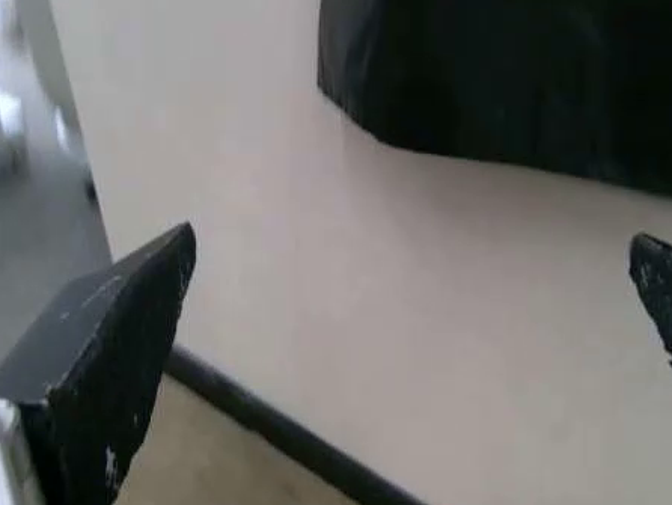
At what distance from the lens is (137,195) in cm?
62.4

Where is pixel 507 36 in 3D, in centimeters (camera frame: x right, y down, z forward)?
(9.5, -9.0, 26.4)

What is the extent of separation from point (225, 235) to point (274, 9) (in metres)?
0.22

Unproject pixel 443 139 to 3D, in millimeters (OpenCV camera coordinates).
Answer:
(66, -53, 297)

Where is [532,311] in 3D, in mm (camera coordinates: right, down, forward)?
(155, 34, 380)

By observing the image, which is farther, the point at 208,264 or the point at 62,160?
the point at 62,160

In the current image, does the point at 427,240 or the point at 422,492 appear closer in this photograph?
the point at 427,240

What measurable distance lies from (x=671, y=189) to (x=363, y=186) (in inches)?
9.17

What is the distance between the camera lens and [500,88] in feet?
0.90

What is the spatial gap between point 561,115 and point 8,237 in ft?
3.63

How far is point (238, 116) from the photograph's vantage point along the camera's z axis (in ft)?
1.56

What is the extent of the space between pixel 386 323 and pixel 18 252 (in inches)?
33.70

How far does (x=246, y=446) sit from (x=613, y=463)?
0.45m

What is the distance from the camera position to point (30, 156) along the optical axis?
1.26 metres

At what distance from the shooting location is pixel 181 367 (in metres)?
0.72

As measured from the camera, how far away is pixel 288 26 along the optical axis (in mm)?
406

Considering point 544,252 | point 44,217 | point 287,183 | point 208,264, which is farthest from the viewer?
point 44,217

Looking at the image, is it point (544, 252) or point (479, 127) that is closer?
point (479, 127)

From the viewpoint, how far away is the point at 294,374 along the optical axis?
22.92 inches

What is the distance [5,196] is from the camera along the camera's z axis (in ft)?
3.70

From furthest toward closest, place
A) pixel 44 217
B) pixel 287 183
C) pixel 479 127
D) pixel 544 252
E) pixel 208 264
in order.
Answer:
pixel 44 217 → pixel 208 264 → pixel 287 183 → pixel 544 252 → pixel 479 127

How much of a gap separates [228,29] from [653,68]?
1.117ft

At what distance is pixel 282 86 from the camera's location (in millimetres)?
433
